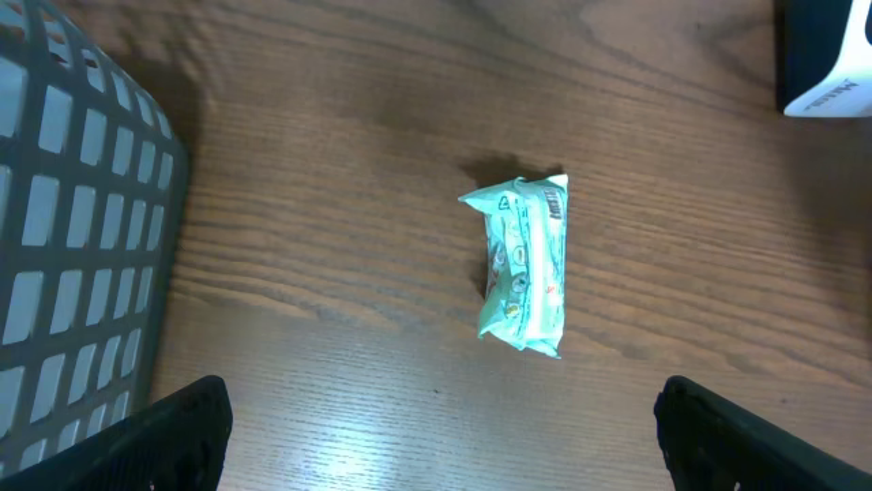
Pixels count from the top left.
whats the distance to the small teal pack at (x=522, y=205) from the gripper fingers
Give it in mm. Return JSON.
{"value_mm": 202}

